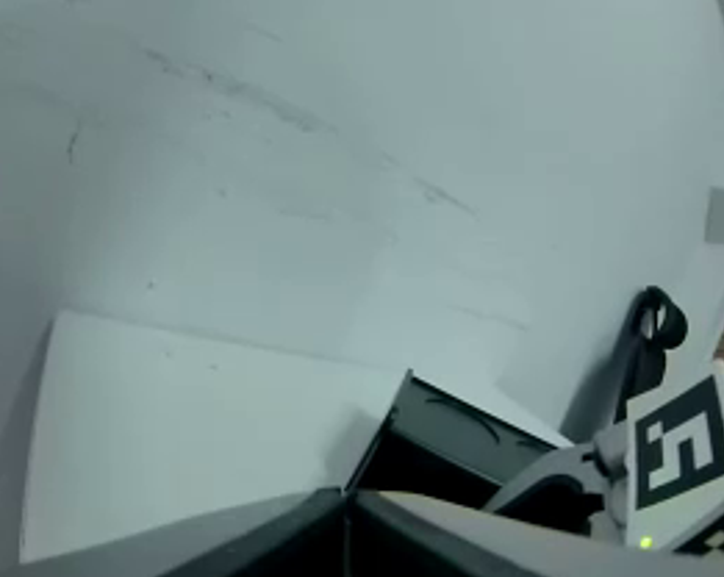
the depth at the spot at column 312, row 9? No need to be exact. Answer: It's 42 centimeters away.
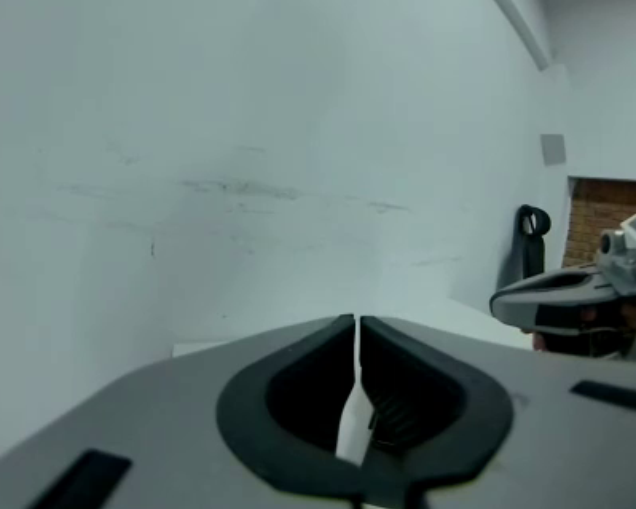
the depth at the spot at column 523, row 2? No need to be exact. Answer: It's 55 centimeters away.
